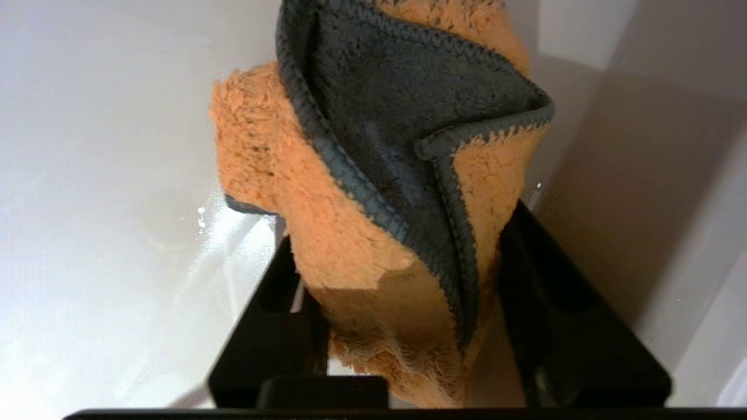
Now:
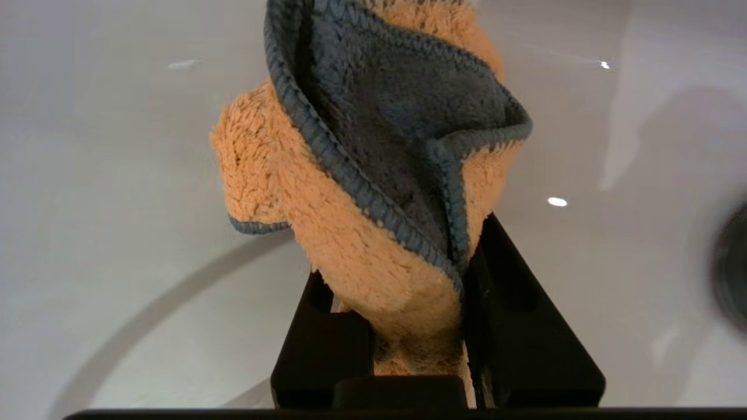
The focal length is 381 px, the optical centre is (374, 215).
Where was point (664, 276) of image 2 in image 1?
out of view
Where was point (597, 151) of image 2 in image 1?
out of view
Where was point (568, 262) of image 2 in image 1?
out of view
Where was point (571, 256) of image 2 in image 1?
out of view
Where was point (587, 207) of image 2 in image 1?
out of view
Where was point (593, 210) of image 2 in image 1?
out of view
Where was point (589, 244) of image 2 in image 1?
out of view
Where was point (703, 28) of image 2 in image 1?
out of view
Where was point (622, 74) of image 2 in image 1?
out of view
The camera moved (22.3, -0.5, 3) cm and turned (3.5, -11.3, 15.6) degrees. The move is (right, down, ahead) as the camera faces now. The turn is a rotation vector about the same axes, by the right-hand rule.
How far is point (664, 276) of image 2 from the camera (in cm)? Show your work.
Same point in image 1: out of view, so can't triangulate
Estimated depth ≈ 13.6 cm
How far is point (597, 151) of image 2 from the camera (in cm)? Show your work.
Same point in image 1: out of view, so can't triangulate
Estimated depth ≈ 13.0 cm
